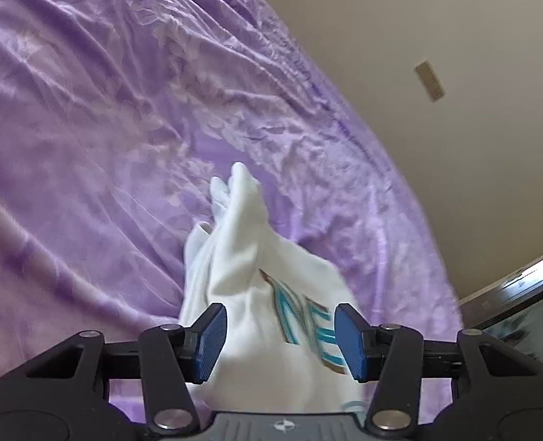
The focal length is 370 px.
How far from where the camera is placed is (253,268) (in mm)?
276

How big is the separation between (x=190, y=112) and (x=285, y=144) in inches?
8.37

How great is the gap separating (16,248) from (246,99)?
17.47 inches

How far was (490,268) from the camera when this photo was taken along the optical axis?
8.980 ft

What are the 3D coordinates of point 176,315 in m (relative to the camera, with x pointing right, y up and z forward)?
(-0.070, -0.069, 0.259)

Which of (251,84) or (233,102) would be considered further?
(251,84)

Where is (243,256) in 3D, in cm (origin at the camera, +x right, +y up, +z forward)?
(-2.1, -2.6, 26.8)

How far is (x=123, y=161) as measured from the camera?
0.302m

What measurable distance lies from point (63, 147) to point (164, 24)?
0.788ft

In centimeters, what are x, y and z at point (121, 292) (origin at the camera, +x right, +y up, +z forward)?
(-9.7, -4.6, 22.3)

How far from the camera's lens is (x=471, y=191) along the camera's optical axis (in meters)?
2.295

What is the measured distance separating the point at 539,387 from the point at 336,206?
25.23 inches

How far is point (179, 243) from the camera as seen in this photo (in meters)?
0.307

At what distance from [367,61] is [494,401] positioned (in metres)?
2.035

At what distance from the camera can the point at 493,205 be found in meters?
2.346

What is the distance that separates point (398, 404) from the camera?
0.063m

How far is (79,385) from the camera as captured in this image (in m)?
0.066

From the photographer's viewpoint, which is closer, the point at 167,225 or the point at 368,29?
the point at 167,225

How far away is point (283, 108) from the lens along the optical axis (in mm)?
680

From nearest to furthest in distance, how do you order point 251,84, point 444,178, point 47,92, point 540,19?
point 47,92 < point 251,84 < point 540,19 < point 444,178

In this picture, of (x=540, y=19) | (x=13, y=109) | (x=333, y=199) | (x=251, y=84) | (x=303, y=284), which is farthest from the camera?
(x=540, y=19)

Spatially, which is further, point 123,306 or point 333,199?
point 333,199

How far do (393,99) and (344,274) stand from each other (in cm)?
168.0
